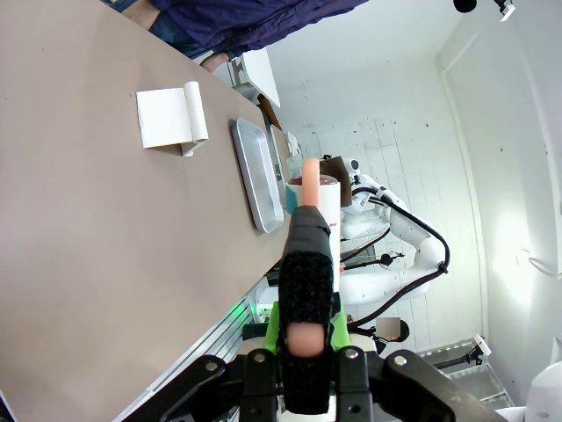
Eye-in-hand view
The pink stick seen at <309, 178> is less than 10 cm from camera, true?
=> No.
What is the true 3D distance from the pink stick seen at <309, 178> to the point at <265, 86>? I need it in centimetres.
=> Roughly 149.1 cm in a straight line.
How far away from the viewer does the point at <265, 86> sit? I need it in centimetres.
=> About 152.4 cm from the camera.
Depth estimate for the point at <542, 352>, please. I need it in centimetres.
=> Approximately 192.9 cm.
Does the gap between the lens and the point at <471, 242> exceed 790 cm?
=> No.
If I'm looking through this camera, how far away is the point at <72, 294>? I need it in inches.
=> Its depth is about 11.4 in.
